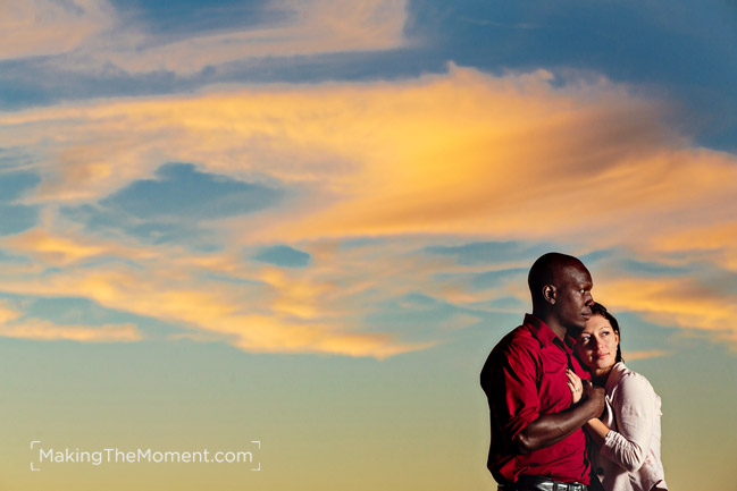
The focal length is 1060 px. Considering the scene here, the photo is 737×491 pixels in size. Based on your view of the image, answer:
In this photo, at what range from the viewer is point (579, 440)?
719 centimetres

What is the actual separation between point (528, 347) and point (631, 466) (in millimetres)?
1106

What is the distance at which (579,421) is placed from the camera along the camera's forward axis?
7.09m

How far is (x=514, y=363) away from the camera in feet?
23.2

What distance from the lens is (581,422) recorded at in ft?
23.3

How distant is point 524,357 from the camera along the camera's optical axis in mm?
7098

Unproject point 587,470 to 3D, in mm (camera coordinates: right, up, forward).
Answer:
(1508, -1547, 7266)

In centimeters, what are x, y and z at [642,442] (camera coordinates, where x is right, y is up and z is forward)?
(189, -136, 728)

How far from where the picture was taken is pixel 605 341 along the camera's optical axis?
7402 millimetres

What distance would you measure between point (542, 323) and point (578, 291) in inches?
13.3

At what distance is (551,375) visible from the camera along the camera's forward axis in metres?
7.13

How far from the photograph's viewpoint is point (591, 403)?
7160 millimetres

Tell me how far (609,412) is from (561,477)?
608 millimetres

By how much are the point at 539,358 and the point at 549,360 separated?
0.25ft

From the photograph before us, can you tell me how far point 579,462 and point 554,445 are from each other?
0.89 ft

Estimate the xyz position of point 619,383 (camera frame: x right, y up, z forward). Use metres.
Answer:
(1.75, -0.97, 7.36)

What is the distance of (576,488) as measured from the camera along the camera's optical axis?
710cm

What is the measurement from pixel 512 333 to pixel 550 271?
0.52 metres
